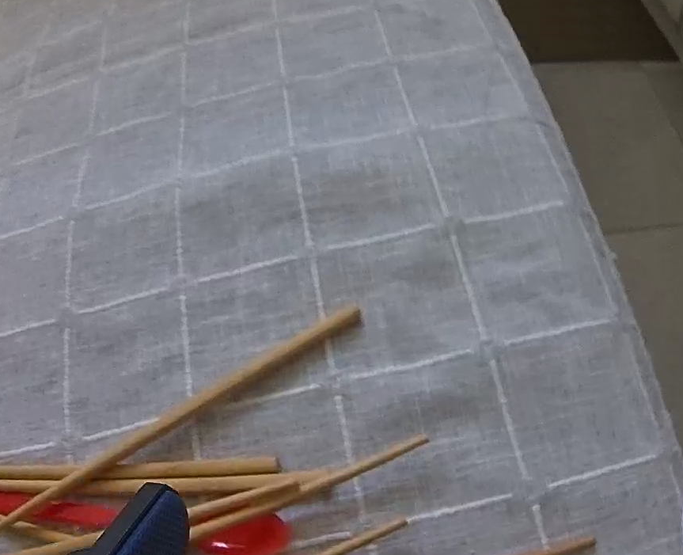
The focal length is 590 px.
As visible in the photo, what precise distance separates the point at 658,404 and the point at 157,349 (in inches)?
9.75

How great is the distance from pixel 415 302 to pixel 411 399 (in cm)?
4.8

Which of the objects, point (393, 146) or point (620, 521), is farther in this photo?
point (393, 146)

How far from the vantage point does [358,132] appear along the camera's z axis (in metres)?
0.336

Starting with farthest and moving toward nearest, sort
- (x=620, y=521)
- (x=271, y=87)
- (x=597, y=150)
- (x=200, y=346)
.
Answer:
(x=597, y=150) → (x=271, y=87) → (x=200, y=346) → (x=620, y=521)

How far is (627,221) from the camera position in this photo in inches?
25.82

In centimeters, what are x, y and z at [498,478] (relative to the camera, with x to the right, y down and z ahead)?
(6.6, 8.6, 23.7)

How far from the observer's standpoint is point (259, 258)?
30.2cm

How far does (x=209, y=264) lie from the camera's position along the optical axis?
0.305 metres

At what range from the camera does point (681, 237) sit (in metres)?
0.633

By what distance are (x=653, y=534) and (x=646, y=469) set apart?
0.030 metres

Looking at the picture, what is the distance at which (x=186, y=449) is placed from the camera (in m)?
0.260

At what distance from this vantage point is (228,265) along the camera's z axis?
303 millimetres

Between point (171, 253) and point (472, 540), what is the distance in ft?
0.684

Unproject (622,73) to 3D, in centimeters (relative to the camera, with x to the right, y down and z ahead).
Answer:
(41.1, -31.6, 77.9)

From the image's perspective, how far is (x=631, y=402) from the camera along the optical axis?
9.54 inches

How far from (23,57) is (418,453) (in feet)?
1.481

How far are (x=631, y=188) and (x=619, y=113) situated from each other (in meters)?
0.136

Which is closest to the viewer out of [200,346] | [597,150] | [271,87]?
[200,346]

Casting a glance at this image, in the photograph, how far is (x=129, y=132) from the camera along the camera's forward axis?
0.367 metres

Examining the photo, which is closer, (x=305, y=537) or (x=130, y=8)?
(x=305, y=537)

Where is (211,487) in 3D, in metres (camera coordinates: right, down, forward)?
(-0.060, 0.091, 0.246)

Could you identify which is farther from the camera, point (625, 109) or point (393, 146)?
point (625, 109)
